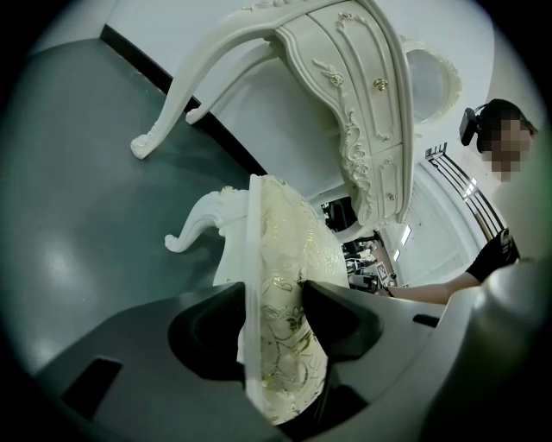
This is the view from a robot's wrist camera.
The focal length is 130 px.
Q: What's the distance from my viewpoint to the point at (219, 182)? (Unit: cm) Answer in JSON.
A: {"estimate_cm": 61.1}
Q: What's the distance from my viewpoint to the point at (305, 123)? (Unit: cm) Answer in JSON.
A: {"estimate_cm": 61.3}
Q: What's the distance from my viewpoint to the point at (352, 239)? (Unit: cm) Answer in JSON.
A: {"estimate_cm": 71.4}
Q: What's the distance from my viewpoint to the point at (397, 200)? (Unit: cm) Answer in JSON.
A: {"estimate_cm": 45.2}
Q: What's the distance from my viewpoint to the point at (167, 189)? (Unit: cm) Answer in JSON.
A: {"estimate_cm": 38.1}
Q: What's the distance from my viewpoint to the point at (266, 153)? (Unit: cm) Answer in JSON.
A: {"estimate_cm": 75.7}
